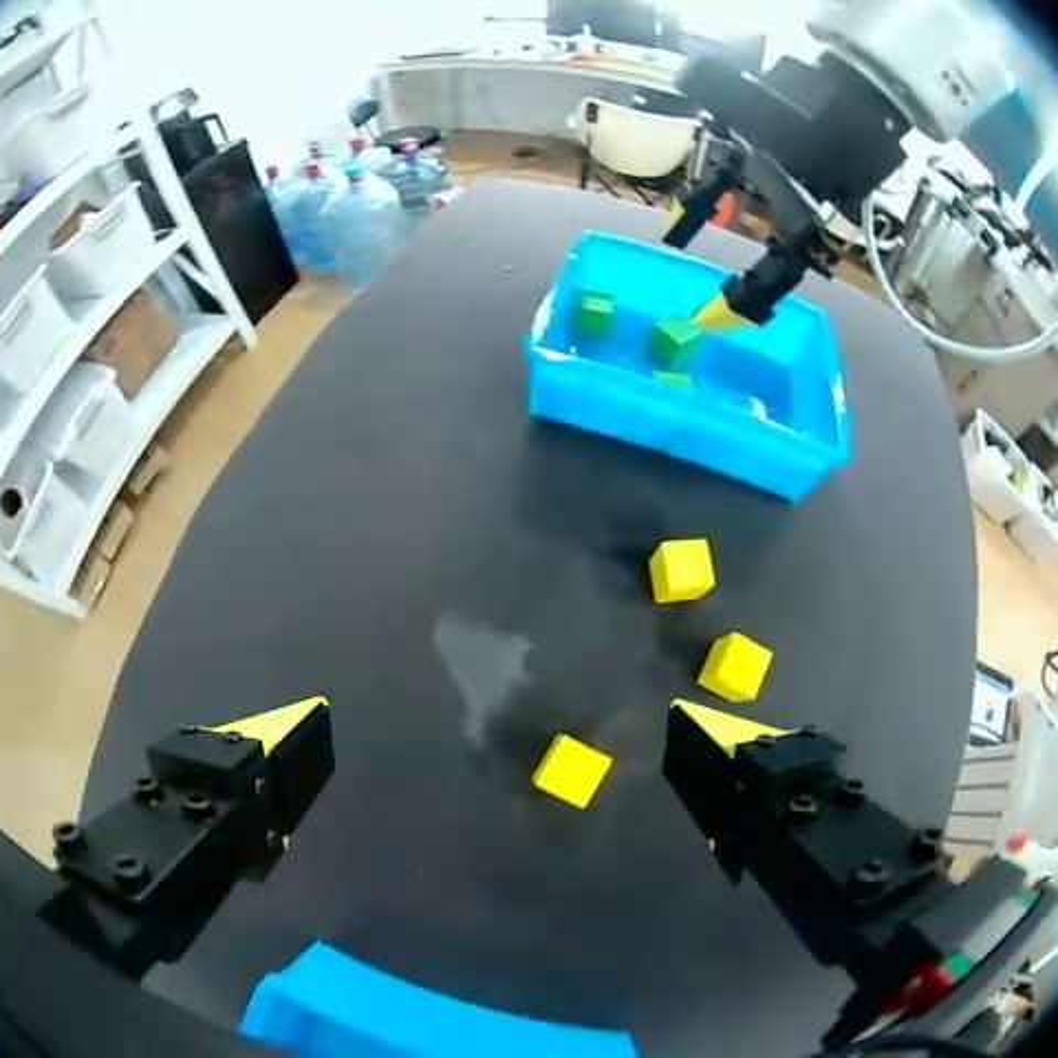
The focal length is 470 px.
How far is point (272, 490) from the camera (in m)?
0.322
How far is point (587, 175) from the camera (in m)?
1.443
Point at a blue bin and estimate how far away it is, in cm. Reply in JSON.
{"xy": [763, 419], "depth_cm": 24.2}
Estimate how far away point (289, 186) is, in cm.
120.0
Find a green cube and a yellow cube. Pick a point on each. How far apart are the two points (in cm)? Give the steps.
Green cube: pixel (675, 340), depth ≈ 31.9 cm
Yellow cube: pixel (684, 574), depth ≈ 25.5 cm
Gap across the image ≈ 17.7 cm
Depth gap = 31.9 - 25.5 = 6.4 cm
Distance = √(gap across the image² + depth gap²) = √(17.7² + 6.4²) = 18.8 cm
